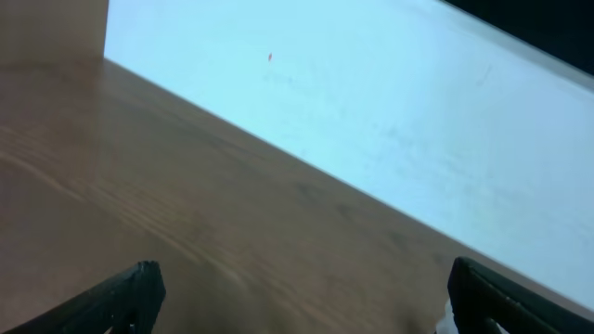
Is the spot at pixel (249, 105) less than 1100 mm out from the lens? Yes or no?

Yes.

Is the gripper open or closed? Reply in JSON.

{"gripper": "open"}

Give me the depth of the spot at pixel (469, 162). [millimeters]

571

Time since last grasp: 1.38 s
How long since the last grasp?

It has been 1.38 s since the last grasp.

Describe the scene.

A tilted view shows a brown, wood-like surface meeting a plain, pale upright surface, with a dark area at the top right. Two gripper fingertips show at the bottom corners, and a small part of something whitish is visible beside the right one.

Find the distance between the pale wall at (390, 122) and the camera. [millimeters]

570

distance from camera to the spot at pixel (423, 262)? [millimeters]

535

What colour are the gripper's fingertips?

Black

